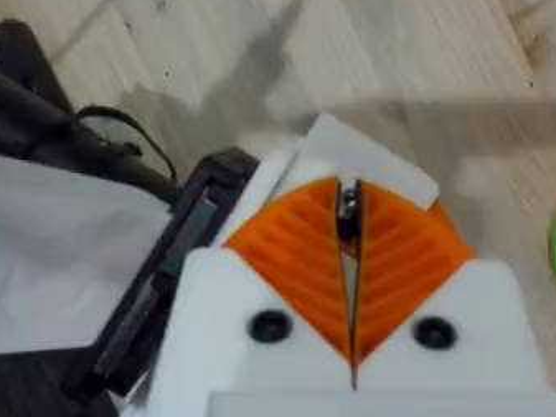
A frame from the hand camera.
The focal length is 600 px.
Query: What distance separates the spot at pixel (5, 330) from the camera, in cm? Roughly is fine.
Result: roughly 19 cm
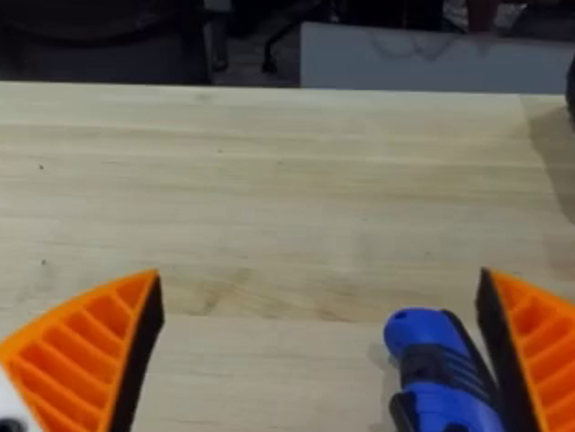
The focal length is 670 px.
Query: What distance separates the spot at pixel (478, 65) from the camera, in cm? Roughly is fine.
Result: roughly 149 cm
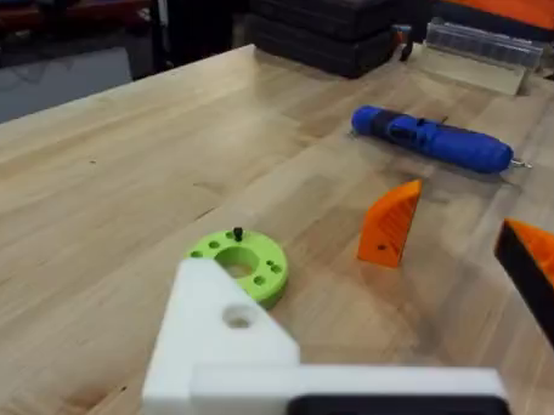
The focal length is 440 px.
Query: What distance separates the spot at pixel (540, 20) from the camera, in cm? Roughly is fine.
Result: roughly 73 cm
